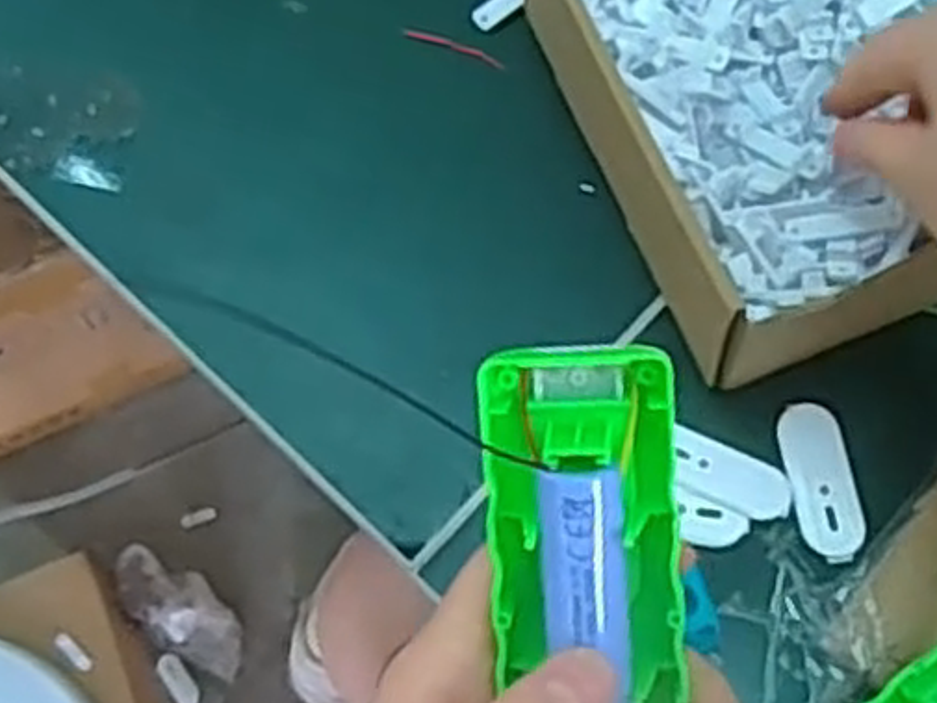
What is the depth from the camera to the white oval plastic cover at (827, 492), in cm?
41.1
